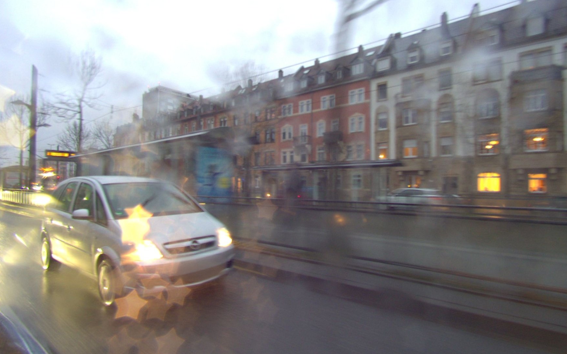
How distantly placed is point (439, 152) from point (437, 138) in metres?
1.54

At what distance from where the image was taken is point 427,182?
116 ft

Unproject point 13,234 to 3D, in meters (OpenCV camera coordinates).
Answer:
(-8.32, 1.72, 9.92)

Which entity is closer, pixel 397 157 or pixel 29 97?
pixel 29 97

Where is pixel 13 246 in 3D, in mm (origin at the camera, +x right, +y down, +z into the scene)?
(-6575, 1652, 7835)

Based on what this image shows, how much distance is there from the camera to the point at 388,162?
38.1 meters

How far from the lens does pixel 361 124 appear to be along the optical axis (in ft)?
135

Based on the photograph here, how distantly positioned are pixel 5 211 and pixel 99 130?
2195cm

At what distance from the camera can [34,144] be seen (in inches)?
758

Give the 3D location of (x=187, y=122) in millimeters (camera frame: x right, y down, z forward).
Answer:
(-19540, -10885, 65976)

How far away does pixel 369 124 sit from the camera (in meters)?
39.9

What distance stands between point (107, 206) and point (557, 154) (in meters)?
34.0

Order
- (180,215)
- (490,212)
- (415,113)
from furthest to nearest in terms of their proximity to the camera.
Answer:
(415,113), (490,212), (180,215)

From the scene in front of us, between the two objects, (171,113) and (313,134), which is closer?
(171,113)

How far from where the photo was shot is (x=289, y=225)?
8165mm

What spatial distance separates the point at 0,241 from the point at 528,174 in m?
36.4

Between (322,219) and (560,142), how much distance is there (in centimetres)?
3243

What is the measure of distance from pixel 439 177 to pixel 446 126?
17.3 ft

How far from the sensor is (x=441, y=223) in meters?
12.9

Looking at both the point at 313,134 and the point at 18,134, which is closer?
the point at 18,134

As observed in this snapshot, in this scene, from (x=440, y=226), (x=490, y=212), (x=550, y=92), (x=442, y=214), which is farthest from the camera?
(x=550, y=92)

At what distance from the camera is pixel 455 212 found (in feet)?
50.2

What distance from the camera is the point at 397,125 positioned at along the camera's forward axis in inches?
1463
